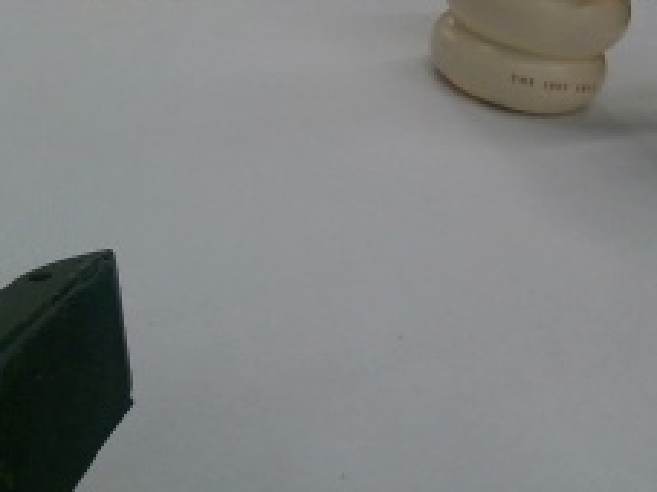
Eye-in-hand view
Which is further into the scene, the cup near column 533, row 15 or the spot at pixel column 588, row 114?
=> The farther one is the spot at pixel column 588, row 114.
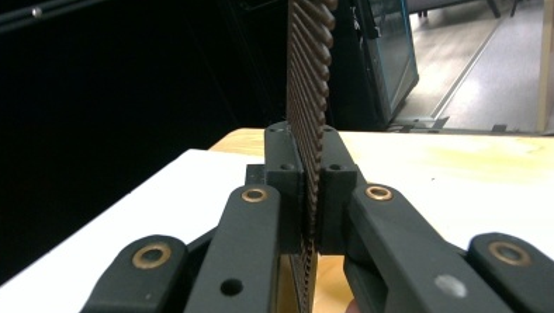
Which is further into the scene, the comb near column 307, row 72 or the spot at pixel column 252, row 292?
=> The farther one is the comb near column 307, row 72.
